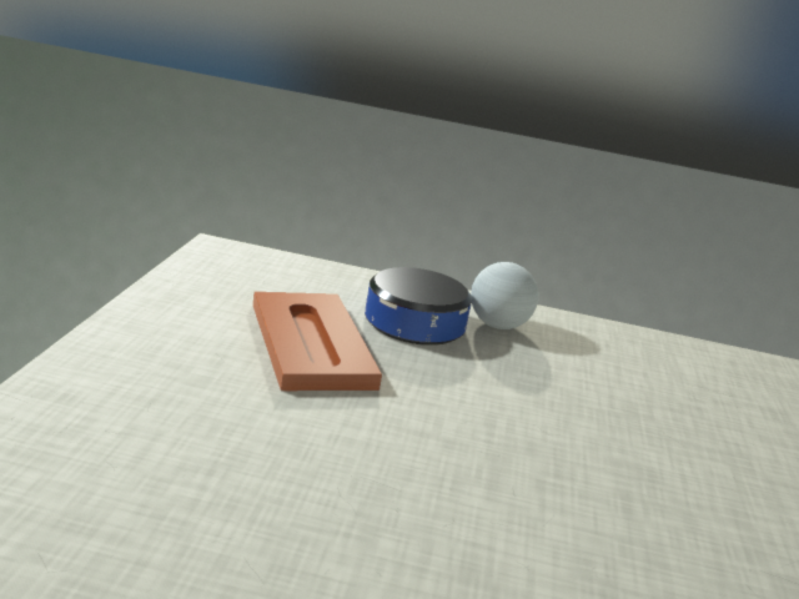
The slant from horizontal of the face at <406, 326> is 90 degrees.
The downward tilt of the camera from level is 22 degrees.
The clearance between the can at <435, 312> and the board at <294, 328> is 0.018 metres.
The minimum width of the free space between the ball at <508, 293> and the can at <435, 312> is 0.004 metres.
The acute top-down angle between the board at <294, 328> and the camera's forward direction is 20 degrees.
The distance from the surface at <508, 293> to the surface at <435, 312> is 0.071 metres.
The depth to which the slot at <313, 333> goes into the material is 0.007 metres.
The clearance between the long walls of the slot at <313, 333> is 0.022 metres.
